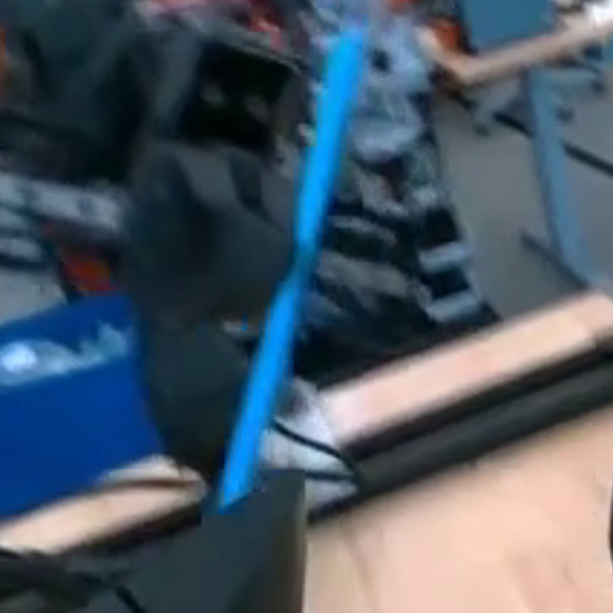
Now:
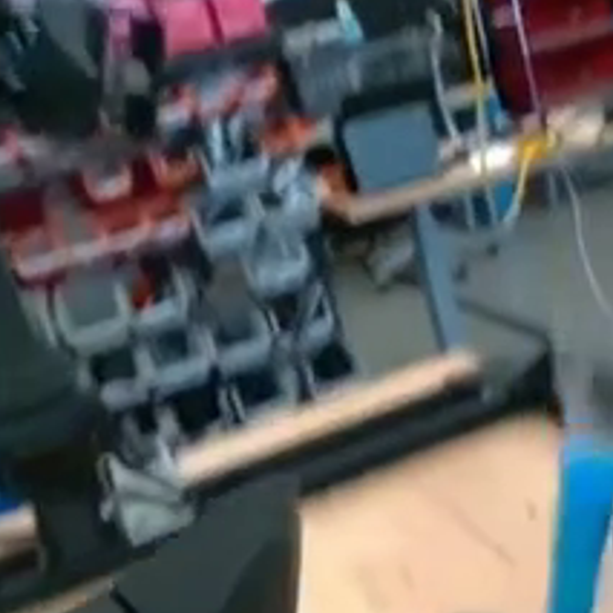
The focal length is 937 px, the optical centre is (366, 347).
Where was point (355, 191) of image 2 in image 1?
[466, 50]
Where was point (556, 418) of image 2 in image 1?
out of view
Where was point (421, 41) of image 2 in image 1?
out of view
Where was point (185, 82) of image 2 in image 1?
out of view
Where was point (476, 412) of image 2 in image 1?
out of view
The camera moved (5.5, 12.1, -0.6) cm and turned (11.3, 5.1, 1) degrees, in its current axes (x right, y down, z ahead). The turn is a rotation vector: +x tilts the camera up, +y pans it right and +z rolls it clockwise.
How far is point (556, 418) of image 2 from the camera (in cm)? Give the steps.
In image 1: out of view, so can't triangulate
Estimated depth ~ 72.2 cm
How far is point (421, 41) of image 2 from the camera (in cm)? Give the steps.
In image 1: out of view, so can't triangulate
Estimated depth ~ 400.0 cm
